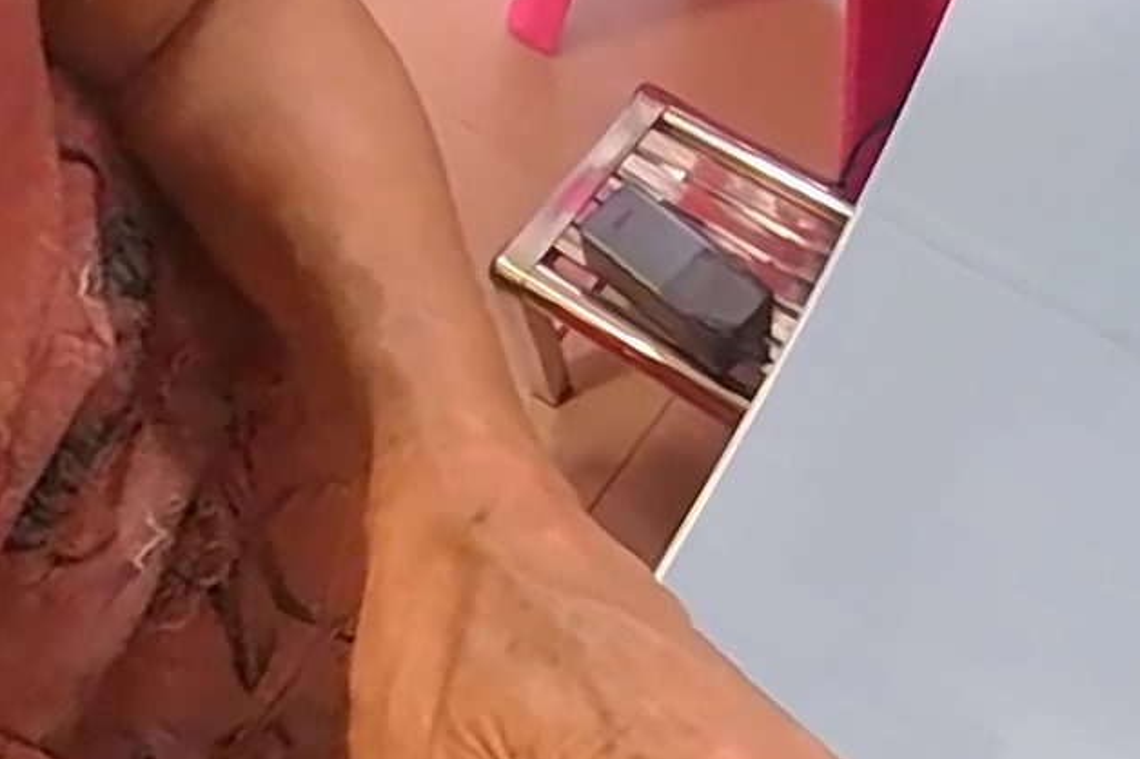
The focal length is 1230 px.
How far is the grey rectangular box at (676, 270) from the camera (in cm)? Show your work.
Edges: (580, 222), (762, 371)
True span ~ 15.4 cm
Span in pixels = sqrt((762 - 580)**2 + (371 - 222)**2) = 235 px
Depth = focal length * true span / span in pixels = 1230 * 15.4 / 235 = 80.6 cm
